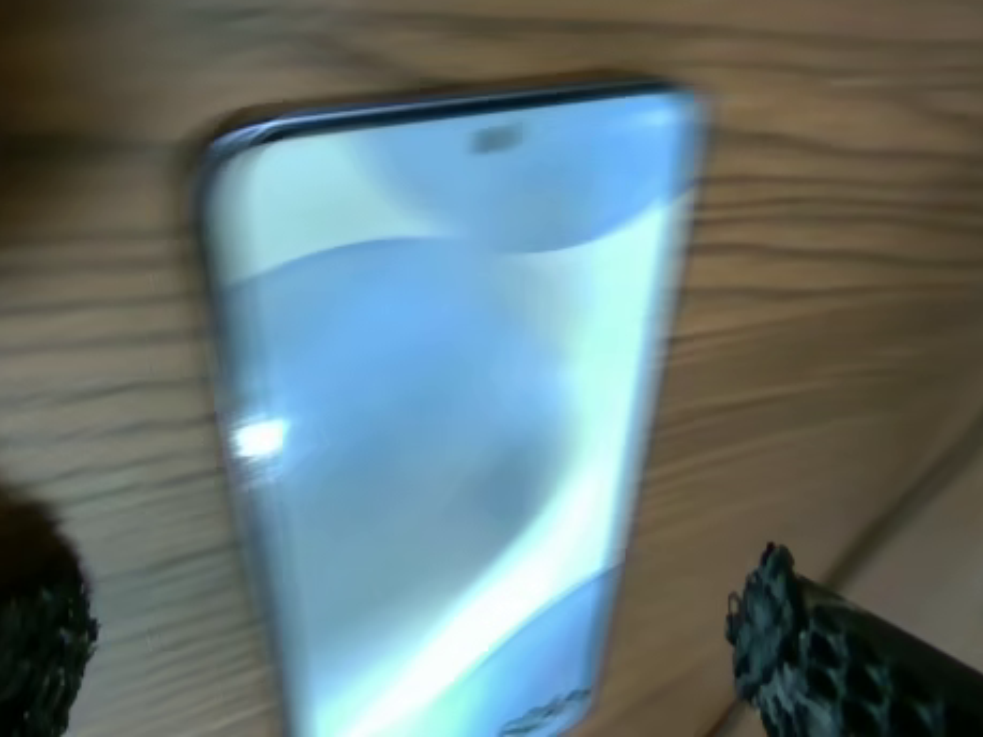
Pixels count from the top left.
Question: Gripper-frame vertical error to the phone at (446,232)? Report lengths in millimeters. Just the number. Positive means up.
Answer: 44

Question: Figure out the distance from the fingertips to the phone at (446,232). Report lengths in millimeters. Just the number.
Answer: 51

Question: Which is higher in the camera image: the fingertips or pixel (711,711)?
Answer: the fingertips

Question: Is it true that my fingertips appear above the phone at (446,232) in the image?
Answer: no

